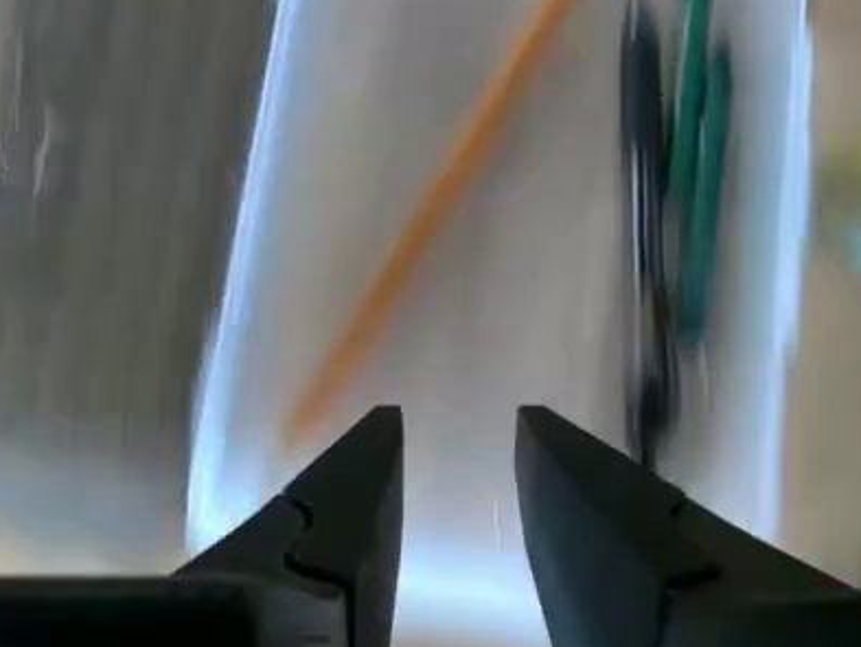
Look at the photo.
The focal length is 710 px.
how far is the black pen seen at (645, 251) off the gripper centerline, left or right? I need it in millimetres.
Right: 57 millimetres.
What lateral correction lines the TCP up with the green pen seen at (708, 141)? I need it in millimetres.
Right: 76 millimetres.
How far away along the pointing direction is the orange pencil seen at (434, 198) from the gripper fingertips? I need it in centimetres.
~11.8 centimetres.
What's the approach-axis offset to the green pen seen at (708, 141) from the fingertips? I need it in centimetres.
~11.0 centimetres.
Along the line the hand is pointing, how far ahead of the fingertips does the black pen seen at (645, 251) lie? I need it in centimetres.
~9.8 centimetres.
